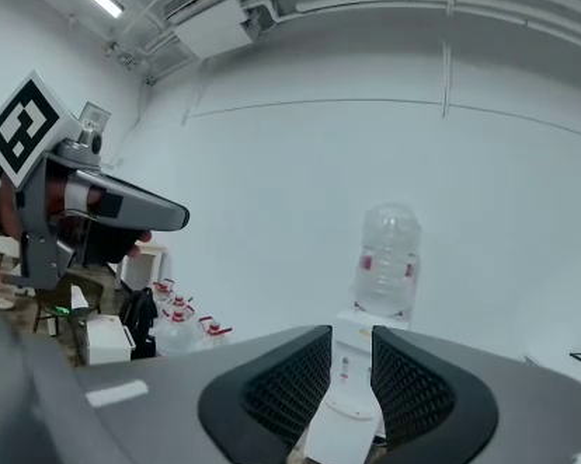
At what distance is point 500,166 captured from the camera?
2.379 ft

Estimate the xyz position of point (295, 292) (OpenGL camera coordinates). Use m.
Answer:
(0.021, -0.347, -1.212)

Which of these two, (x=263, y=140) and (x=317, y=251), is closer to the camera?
(x=317, y=251)

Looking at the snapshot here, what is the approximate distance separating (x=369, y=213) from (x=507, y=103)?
118.2 cm

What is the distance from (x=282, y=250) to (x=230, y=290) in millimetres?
493

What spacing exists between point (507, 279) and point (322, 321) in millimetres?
991

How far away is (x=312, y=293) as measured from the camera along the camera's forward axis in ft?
3.799

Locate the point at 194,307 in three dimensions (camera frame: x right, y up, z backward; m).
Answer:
(-0.767, -0.581, -1.630)

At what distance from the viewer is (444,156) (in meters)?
0.895

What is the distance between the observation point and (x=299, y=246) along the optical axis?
1244 mm

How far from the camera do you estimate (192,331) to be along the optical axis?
1186 mm

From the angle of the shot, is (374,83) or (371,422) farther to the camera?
(374,83)

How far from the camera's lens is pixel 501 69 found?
0.728 metres

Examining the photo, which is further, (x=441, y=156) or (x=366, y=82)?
(x=366, y=82)

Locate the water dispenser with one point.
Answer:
(345, 421)

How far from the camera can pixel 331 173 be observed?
121.8cm

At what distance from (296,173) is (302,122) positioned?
0.399 metres

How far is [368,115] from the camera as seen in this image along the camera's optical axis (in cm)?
116.2
